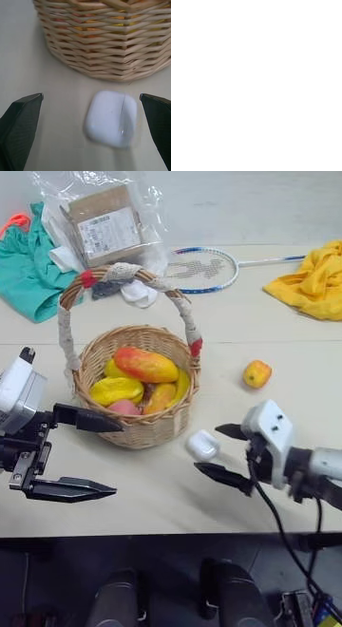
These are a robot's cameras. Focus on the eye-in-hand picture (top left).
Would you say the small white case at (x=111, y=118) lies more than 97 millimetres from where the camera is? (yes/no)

Yes.

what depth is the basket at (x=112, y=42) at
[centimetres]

~12.9 centimetres.

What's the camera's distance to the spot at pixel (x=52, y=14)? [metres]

~0.135 metres.

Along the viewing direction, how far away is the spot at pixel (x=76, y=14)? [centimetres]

~12.3 centimetres.

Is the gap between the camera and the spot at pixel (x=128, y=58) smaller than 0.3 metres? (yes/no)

Yes.

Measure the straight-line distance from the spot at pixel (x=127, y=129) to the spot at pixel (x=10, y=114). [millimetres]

~107 millimetres.

